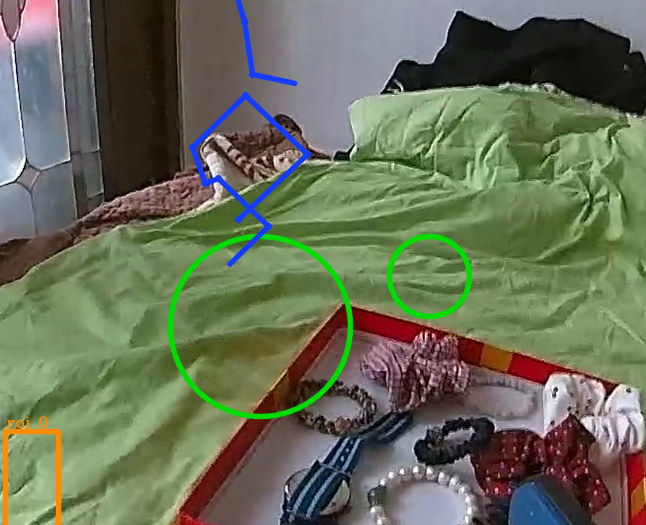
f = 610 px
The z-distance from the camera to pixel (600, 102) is 852 millimetres.
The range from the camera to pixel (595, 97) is 853 millimetres.
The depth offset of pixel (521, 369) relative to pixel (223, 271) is -118 millimetres.
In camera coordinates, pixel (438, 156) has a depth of 857 millimetres.
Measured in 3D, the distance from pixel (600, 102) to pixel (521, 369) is 567 millimetres.
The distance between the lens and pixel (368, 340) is 517 millimetres.
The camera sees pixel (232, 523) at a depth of 330 millimetres.
